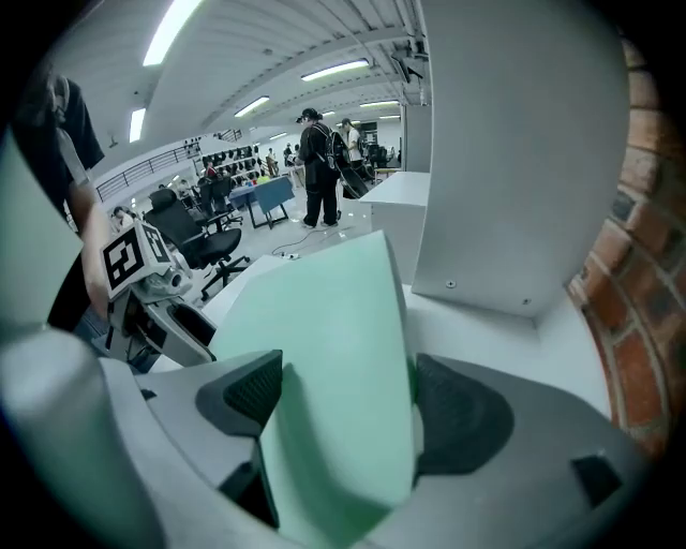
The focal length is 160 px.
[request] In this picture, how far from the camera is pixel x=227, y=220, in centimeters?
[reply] 295.3 cm
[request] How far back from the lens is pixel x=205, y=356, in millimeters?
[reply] 120 mm
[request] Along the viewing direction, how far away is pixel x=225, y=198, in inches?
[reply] 104.9 in
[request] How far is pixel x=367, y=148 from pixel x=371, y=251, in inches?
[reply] 175.1 in
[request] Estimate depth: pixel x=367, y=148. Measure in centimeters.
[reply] 330.8 cm
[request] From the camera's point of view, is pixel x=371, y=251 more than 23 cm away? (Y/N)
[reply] N
